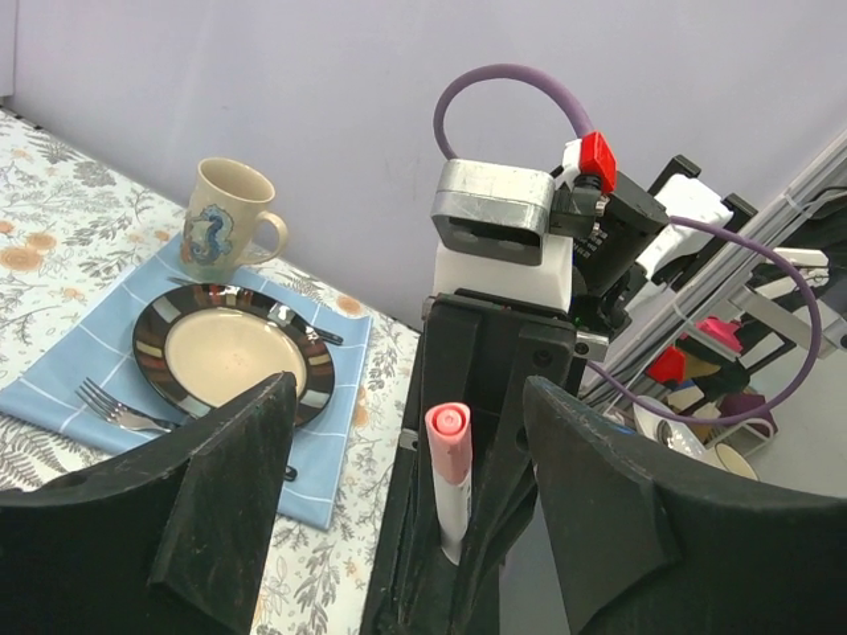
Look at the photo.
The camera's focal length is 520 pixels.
**Question:** Which object has less sideways clearance from the picture's left border, the fork seen at column 113, row 410 or the pink cap seen at column 447, row 420?
**Answer:** the fork

**Question:** If the arm swaps the places of the fork seen at column 113, row 410 and the pink cap seen at column 447, row 420, which way does the fork seen at column 113, row 410 travel in the image, right or left?
**Answer:** right

